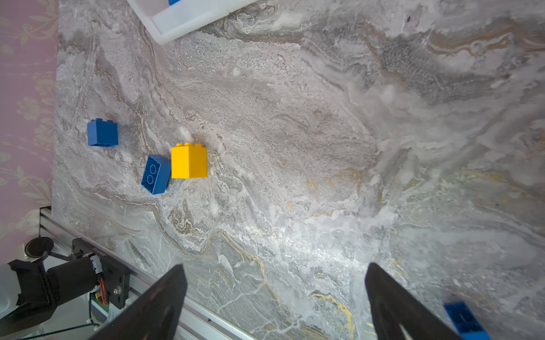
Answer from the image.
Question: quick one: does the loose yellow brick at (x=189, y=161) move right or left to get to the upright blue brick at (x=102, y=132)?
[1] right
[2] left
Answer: 2

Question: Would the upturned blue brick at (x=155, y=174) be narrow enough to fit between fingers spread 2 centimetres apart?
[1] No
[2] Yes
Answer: 1

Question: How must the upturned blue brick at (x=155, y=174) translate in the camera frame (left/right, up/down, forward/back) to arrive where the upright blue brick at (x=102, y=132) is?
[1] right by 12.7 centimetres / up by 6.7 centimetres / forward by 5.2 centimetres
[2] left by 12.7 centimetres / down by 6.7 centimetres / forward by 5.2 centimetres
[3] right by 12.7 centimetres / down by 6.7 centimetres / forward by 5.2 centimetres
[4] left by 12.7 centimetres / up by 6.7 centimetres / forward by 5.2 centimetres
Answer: 4

